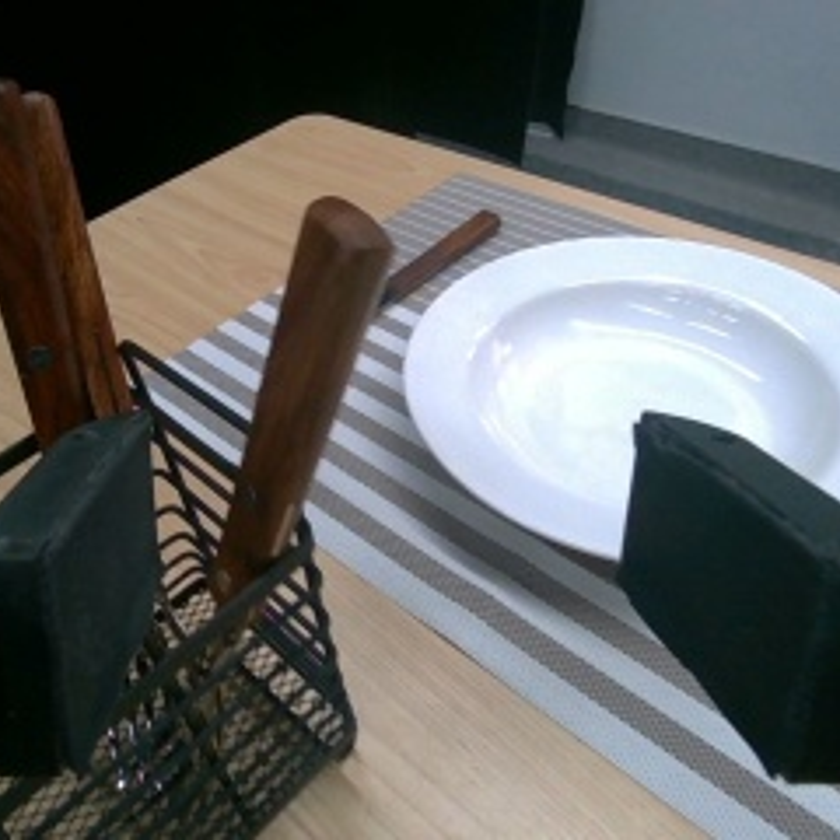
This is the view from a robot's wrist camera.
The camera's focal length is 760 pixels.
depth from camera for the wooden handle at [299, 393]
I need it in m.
0.131
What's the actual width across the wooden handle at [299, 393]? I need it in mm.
15
